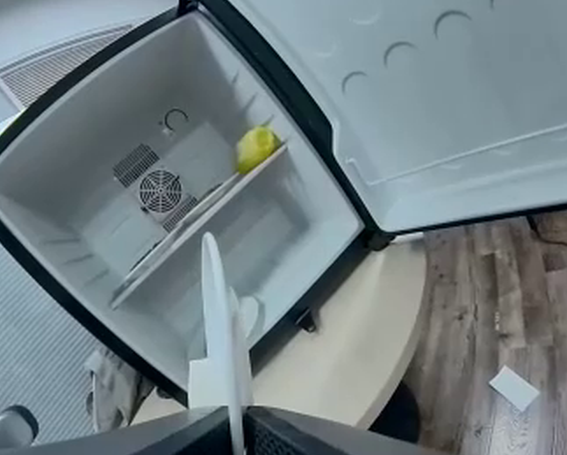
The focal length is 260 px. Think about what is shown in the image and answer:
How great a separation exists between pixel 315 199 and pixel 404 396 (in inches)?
32.54

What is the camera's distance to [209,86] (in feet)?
1.426

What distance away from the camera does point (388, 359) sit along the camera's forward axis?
0.863ft

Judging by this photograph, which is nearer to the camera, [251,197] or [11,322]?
[251,197]

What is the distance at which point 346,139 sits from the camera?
12.78 inches

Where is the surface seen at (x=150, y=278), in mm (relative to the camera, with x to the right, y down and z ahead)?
(-264, 95, 476)

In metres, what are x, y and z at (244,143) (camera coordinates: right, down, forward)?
(-0.058, -0.134, 0.417)

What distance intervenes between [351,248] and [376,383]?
0.737 ft

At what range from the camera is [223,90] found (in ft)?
1.375

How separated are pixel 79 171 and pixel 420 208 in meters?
0.543

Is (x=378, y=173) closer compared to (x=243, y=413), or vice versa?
(x=243, y=413)

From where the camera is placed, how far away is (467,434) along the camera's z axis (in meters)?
0.603

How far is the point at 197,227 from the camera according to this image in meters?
0.363

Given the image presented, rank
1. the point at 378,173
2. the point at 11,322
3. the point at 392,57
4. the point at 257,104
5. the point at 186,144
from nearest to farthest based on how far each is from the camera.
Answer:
1. the point at 392,57
2. the point at 378,173
3. the point at 257,104
4. the point at 186,144
5. the point at 11,322

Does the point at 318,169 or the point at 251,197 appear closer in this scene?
the point at 318,169

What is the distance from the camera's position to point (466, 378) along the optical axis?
30.13 inches

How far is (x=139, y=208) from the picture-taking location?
47.4cm

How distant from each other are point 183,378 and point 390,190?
376 mm

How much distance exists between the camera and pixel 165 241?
341 mm

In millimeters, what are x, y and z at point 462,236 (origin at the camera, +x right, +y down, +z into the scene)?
(973, 16, 1351)

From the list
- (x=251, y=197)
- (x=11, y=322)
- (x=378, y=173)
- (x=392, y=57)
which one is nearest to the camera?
(x=392, y=57)

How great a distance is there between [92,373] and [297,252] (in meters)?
0.587

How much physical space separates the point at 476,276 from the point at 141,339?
1.341 metres
